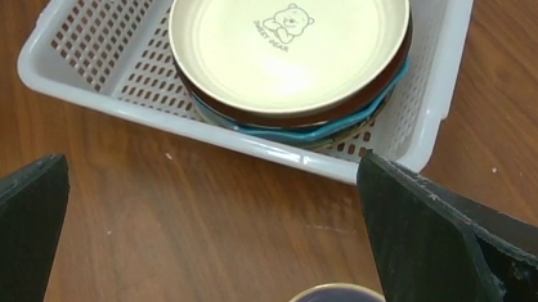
How much farther forward along the approach axis is the white plastic bin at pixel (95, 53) than the fingertips, in centimeters?
Answer:
28.3
